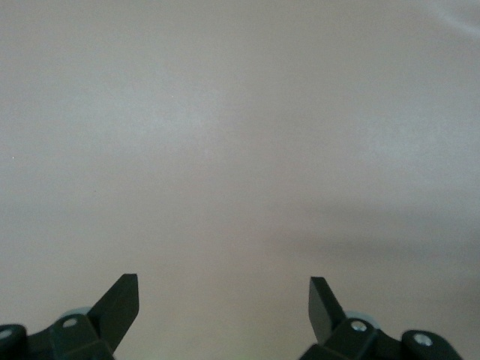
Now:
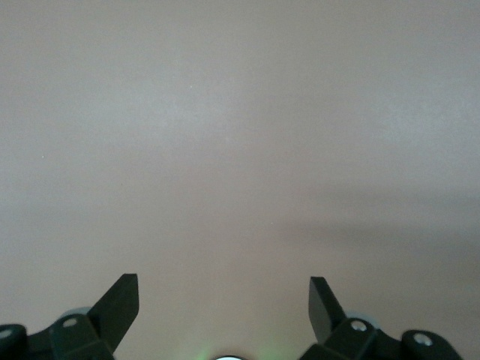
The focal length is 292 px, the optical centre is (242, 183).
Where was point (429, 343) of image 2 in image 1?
on the gripper
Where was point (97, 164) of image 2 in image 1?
[71, 169]
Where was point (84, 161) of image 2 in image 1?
[57, 165]
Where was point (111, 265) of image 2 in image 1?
[78, 274]
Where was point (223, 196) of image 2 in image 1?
[199, 209]
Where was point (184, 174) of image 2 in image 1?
[160, 184]
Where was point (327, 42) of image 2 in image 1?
[310, 61]
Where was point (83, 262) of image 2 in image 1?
[48, 270]
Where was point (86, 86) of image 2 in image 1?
[64, 88]
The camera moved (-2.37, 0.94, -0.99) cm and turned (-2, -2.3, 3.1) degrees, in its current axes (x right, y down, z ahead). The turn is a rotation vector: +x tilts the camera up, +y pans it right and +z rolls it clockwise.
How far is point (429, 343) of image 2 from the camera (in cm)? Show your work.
Match in image 1: it moves with the camera, so can't triangulate
Estimated depth: about 9.8 cm
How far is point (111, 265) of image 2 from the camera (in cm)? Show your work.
Match in image 1: (78, 274)
Lens distortion: small
Corrected for the turn = (78, 274) rotated by (2, 2.3, -3.1) degrees = (99, 269)
Disparity in x = 99 - 111 = -12 px
Pixels from centre = 99 - 242 = -143 px
Depth = (focal length * move right - pixels from centre * move ahead) / disparity = (292 * (-2.37) - (-143) * (-0.99)) / (-12) = (-692.04 - 141.57) / (-12) = -833.61 / (-12) = 69.5 cm
